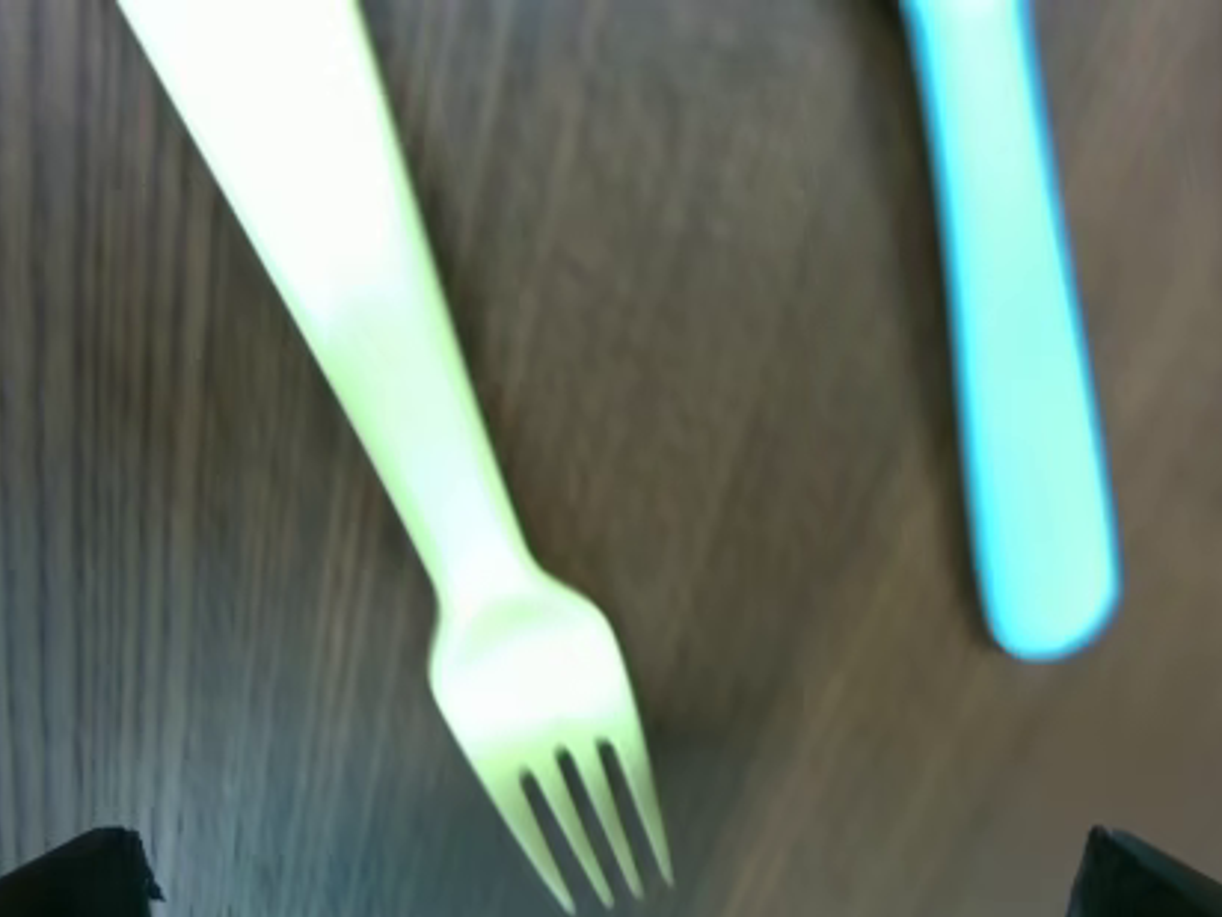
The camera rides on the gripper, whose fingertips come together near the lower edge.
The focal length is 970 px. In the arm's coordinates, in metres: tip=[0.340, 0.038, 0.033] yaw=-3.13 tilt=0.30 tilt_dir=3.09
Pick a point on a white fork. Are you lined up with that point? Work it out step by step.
White fork: at (262, 60)
Where the gripper would land: (526, 658)
Gap right in the image ≈ -0.023 m
Gap up in the image ≈ 0.072 m
Image right, in the arm's axes = (cos(yaw), sin(yaw)) = (cos(-3.13), sin(-3.13)) = (-1.000, -0.012)
Image up, in the arm's axes = (-sin(yaw), cos(yaw)) = (0.012, -1.000)
Move = gap right · image right + gap up · image up = -0.023 · (-1.000, -0.012) + 0.072 · (0.012, -1.000) = (0.024, -0.072) m
Target = tip + move = (0.340, 0.038) + (0.024, -0.072) = (0.364, -0.034) m
Distance to move = √(0.024² + (-0.072)²) = 0.076 m
Lined up (within 0.02 m)? 0.076 ≥ 0.02, so no
